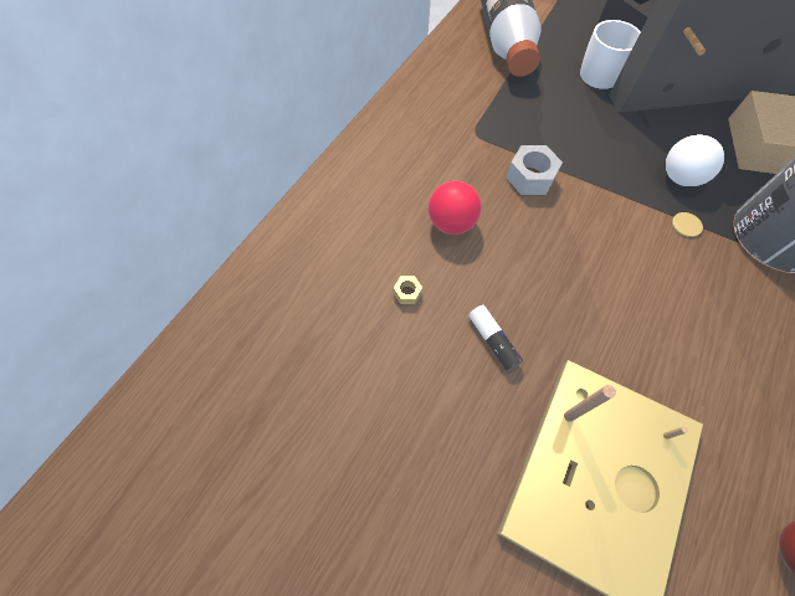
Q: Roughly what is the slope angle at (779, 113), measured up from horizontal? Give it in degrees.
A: 0°
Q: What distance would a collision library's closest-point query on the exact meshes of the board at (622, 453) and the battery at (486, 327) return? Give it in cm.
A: 3 cm
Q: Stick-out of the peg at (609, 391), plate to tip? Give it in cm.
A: 6 cm
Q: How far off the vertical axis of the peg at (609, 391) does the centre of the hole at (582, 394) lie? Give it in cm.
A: 2 cm
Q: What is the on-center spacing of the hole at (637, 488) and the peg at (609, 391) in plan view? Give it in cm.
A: 6 cm
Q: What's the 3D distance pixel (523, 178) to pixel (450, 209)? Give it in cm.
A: 8 cm
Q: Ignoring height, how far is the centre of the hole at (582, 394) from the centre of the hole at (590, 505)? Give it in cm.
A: 7 cm
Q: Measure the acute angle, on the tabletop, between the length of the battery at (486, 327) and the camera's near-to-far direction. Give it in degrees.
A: 31°
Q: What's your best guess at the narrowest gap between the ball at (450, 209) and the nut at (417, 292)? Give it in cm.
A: 5 cm
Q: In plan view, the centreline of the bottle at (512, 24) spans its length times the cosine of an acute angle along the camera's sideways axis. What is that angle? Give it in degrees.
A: 86°
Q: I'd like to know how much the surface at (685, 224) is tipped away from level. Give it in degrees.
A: 0°
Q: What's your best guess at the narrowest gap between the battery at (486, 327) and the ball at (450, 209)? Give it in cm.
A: 6 cm
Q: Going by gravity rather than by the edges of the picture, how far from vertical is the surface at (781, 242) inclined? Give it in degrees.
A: 0°
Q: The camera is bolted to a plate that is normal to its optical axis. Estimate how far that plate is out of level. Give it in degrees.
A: 27°
